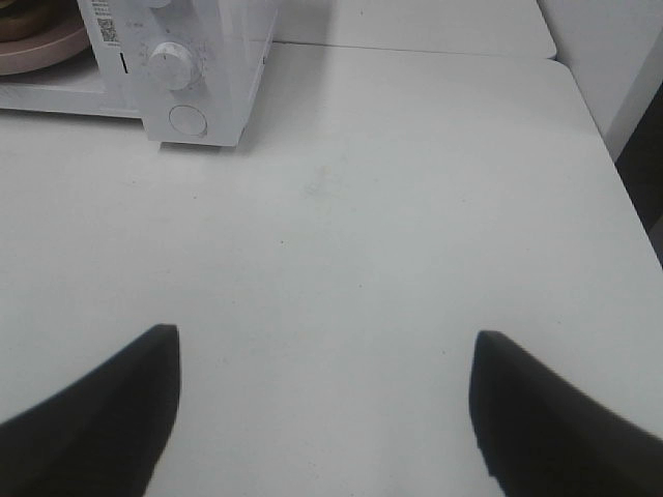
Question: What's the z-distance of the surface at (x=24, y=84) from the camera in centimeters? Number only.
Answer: 48.8

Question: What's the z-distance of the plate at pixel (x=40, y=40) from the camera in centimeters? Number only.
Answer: 48.9

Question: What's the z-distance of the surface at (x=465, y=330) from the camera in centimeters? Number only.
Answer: 39.7

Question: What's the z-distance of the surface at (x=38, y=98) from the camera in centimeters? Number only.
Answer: 49.2

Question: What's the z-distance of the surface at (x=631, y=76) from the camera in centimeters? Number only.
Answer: 52.0

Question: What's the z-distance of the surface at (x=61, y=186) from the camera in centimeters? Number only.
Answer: 49.3

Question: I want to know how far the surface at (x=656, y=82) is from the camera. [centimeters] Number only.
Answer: 50.2

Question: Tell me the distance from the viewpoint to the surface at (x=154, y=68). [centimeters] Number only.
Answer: 44.0

